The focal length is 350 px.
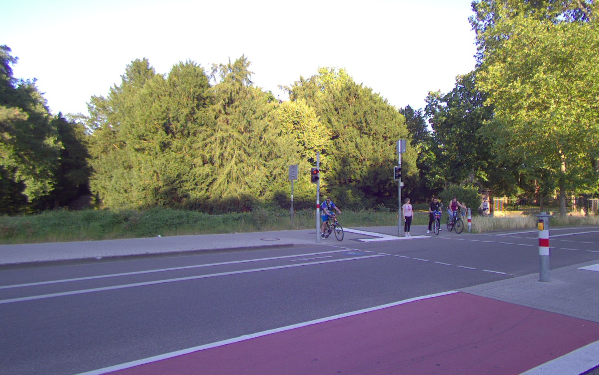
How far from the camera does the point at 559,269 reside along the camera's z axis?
7471 mm

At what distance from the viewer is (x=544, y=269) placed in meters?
7.58

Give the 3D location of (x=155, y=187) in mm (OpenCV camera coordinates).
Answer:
(-12758, -28, 31139)

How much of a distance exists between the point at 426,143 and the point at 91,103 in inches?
1742

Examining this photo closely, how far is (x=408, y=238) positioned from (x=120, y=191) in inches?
1239

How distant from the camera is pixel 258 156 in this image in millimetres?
35043

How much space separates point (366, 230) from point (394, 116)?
26.7 metres

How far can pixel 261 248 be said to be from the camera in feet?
38.4

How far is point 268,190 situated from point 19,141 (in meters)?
23.6

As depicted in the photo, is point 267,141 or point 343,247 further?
point 267,141

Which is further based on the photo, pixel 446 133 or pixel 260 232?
pixel 446 133

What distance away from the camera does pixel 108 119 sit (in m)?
39.6

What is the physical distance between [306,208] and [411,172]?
13.3m

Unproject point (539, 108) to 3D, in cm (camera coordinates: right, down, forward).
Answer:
(1619, -507, 2349)

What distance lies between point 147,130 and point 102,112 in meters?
13.9

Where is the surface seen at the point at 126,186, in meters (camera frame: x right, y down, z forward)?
(-16.31, -0.09, 33.13)

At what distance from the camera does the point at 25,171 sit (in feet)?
114

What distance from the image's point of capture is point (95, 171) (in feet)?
129

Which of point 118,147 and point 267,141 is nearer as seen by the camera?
point 267,141

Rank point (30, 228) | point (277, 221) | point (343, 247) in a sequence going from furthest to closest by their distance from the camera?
1. point (277, 221)
2. point (30, 228)
3. point (343, 247)

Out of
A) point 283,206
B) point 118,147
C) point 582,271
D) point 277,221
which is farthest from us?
point 118,147

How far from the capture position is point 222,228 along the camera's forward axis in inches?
656

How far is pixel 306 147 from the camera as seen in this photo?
127 ft
